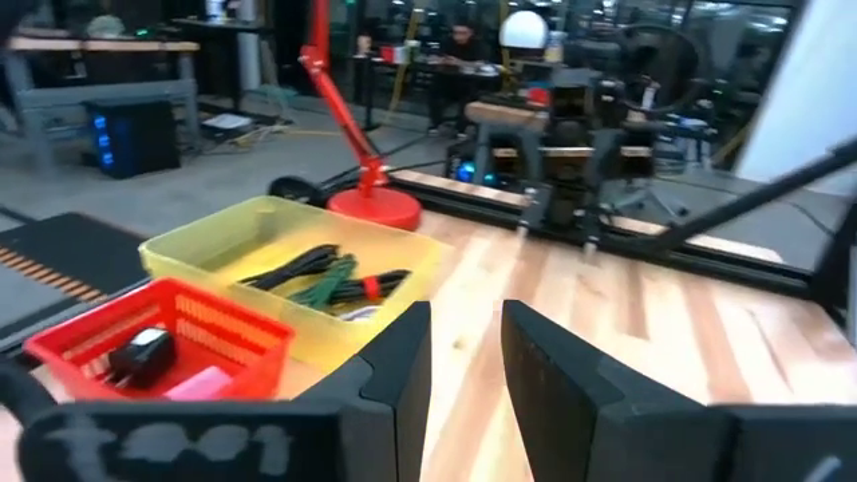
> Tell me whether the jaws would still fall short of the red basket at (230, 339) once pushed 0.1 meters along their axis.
yes
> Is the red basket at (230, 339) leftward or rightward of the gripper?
left
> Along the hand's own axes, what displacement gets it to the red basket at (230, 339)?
0.182 meters to the left, 0.146 meters down and 0.222 meters forward
